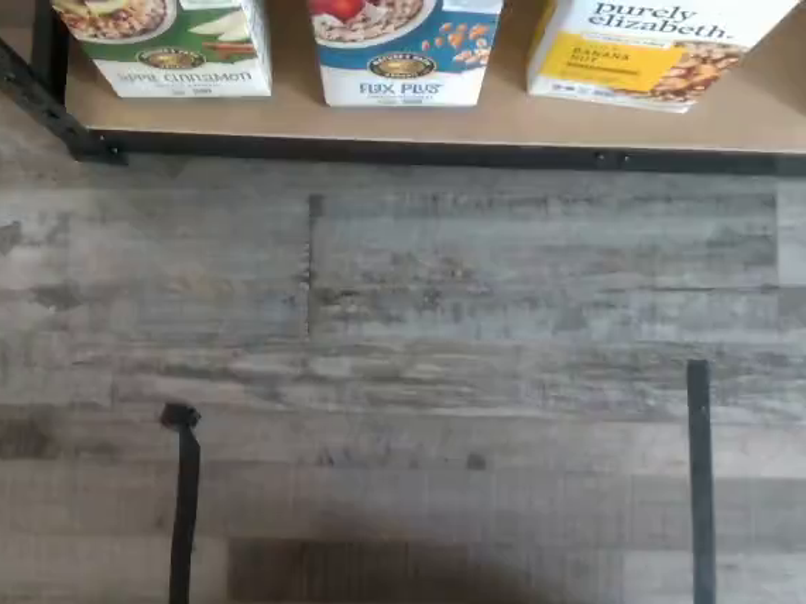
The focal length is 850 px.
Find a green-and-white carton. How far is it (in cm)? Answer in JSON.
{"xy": [154, 48], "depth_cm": 61.4}
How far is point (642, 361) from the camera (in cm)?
76.9
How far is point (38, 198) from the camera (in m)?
0.799
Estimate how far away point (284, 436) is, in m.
0.776
